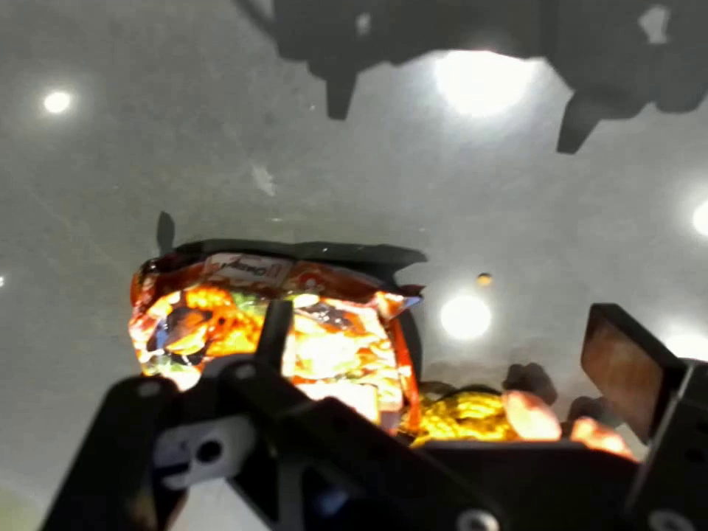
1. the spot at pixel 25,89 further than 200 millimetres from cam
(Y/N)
Y
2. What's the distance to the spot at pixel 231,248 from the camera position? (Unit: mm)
295 millimetres
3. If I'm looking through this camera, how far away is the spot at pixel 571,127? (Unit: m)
0.22 metres
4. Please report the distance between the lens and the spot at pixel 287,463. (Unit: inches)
4 inches
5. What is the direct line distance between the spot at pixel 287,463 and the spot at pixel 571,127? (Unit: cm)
19 centimetres
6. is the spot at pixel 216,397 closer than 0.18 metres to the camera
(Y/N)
Y
